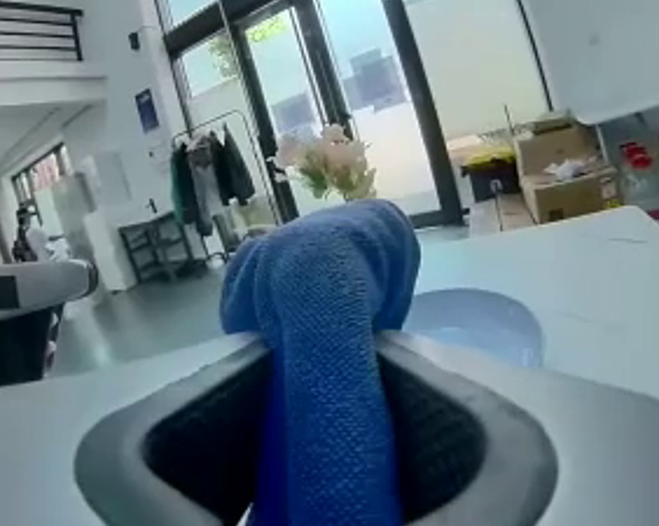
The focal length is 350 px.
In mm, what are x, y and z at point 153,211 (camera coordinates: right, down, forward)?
(-1994, -503, 3735)

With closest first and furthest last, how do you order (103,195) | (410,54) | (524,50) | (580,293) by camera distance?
(580,293) < (524,50) < (410,54) < (103,195)

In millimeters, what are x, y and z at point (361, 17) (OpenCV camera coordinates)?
(272, -1983, 2404)

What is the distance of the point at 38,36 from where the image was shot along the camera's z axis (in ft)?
9.25

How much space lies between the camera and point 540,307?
443mm

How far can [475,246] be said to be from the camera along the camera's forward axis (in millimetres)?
677

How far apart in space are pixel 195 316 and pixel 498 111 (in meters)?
2.80

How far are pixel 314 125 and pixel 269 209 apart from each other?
0.99 meters

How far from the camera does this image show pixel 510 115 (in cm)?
232.8

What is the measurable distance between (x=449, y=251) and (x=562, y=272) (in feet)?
0.77

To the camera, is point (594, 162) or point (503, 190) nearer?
point (594, 162)

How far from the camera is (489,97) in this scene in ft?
7.65

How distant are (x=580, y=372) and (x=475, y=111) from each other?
2.60 metres

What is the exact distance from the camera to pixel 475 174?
7.597 feet

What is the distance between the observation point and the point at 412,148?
2.72 meters

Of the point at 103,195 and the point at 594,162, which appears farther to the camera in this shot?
the point at 103,195

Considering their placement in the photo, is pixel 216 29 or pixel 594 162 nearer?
pixel 594 162

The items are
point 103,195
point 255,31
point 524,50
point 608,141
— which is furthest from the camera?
point 103,195

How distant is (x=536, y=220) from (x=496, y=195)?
59.3cm

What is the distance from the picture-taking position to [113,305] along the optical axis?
11.305 feet

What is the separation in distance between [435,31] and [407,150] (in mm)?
1000

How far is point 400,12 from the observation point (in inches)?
89.25

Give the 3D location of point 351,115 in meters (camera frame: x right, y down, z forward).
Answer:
(0.194, -1.237, 2.802)
